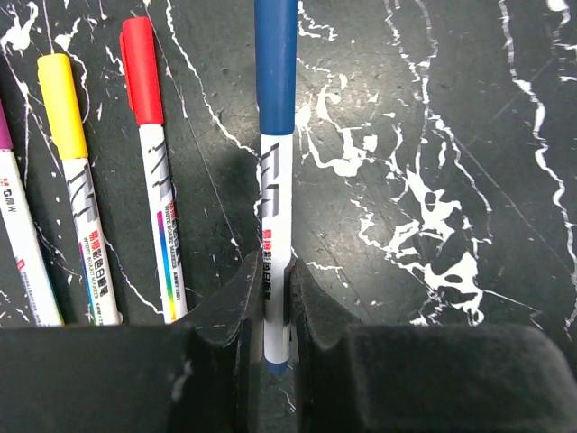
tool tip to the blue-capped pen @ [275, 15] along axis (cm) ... 1.8
